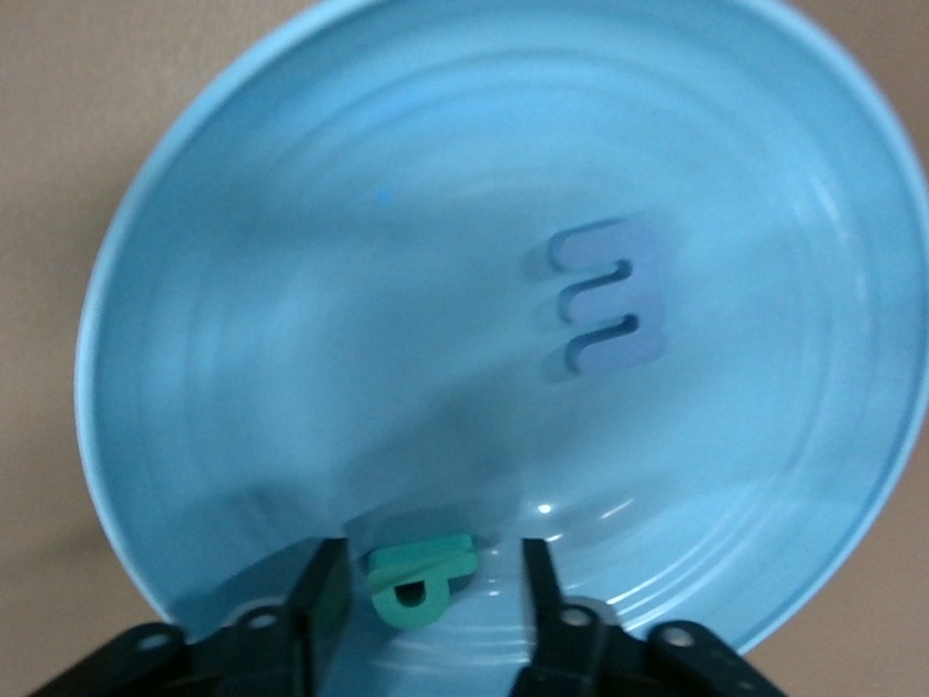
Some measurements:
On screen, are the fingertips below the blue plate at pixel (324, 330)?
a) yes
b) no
a) yes
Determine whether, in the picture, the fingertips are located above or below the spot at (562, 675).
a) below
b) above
b) above
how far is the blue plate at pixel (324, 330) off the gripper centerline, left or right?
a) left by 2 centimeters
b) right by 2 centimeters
a) left by 2 centimeters
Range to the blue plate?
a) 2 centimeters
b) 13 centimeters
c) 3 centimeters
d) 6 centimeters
b) 13 centimeters
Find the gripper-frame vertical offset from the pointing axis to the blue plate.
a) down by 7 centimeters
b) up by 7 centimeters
b) up by 7 centimeters
